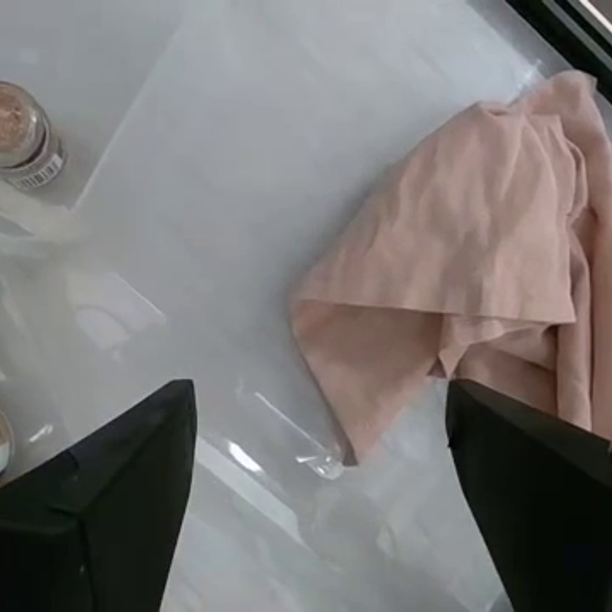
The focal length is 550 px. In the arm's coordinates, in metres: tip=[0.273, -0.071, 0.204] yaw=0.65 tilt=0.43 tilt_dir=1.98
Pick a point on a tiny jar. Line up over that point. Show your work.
Tiny jar: pixel (5, 133)
Spot straight below the gripper: (254, 359)
Offset right in the image ≈ -0.117 m
Offset up in the image ≈ 0.104 m
Image right, in the arm's axes = (cos(yaw), sin(yaw)) = (cos(0.65), sin(0.65)) = (0.796, 0.605)
Image up, in the arm's axes = (-sin(yaw), cos(yaw)) = (-0.605, 0.796)
Move = offset right × image right + offset up × image up = -0.117 × (0.796, 0.605) + 0.104 × (-0.605, 0.796) = (-0.156, 0.012) m
New position = tip + move = (0.273, -0.071) + (-0.156, 0.012) = (0.117, -0.059) m
Length of the move = √((-0.156)² + 0.012²) = 0.156 m
Lined up before the move (within 0.02 m)? 0.156 ≥ 0.02, so no
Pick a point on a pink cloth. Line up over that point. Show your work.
Pink cloth: pixel (466, 286)
Spot straight below the gripper: (254, 359)
Offset right in the image ≈ 0.102 m
Offset up in the image ≈ 0.039 m
Image right, in the arm's axes = (cos(yaw), sin(yaw)) = (cos(0.65), sin(0.65)) = (0.796, 0.605)
Image up, in the arm's axes = (-sin(yaw), cos(yaw)) = (-0.605, 0.796)
Move = offset right × image right + offset up × image up = 0.102 × (0.796, 0.605) + 0.039 × (-0.605, 0.796) = (0.058, 0.093) m
New position = tip + move = (0.273, -0.071) + (0.058, 0.093) = (0.331, 0.022) m
Length of the move = √(0.058² + 0.093²) = 0.110 m
Lined up before the move (within 0.02 m)? 0.110 ≥ 0.02, so no
